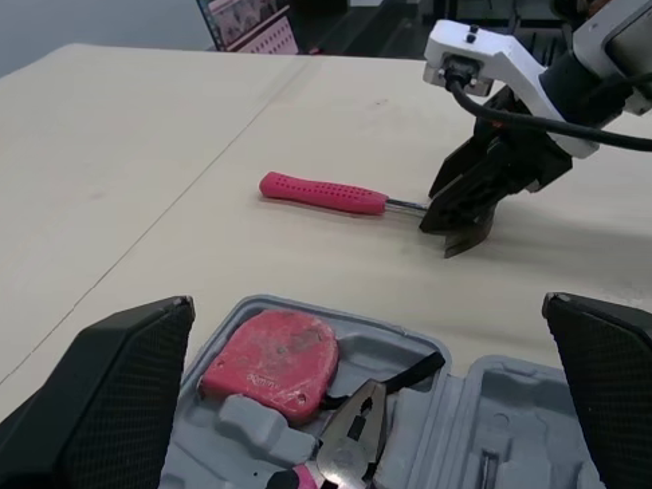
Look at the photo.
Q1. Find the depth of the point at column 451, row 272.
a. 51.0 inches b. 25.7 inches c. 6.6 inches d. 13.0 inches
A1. d

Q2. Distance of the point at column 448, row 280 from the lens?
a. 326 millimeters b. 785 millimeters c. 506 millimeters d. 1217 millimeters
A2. a

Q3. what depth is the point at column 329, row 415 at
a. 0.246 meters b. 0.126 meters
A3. a

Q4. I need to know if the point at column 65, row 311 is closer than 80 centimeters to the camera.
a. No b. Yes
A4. b

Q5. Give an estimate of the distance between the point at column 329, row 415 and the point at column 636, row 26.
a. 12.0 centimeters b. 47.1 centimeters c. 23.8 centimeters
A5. c

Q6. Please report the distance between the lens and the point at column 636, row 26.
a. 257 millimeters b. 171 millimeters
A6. a

